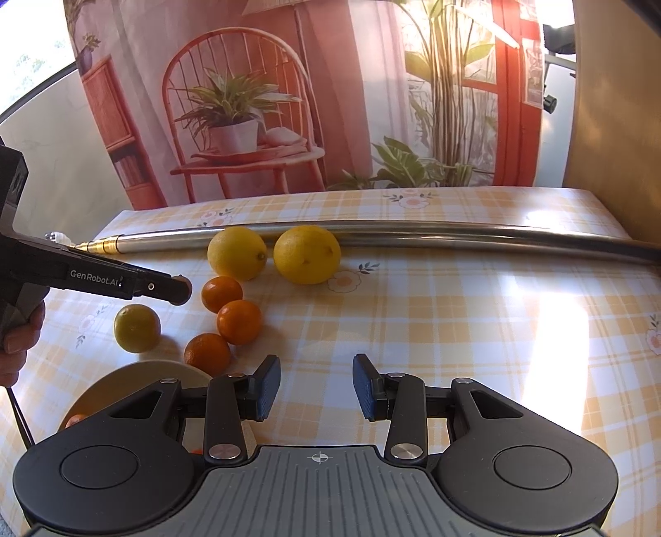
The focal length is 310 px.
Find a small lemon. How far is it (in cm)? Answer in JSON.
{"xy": [237, 252], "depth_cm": 28.0}
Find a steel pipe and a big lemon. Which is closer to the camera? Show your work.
Steel pipe: pixel (366, 234), depth ~ 29.9 cm
Big lemon: pixel (306, 252), depth ~ 25.6 cm
Depths: 25.6 < 29.9
Answer: big lemon
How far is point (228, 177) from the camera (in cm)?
78.4
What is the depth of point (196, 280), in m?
0.33
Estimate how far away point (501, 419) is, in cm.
6.2
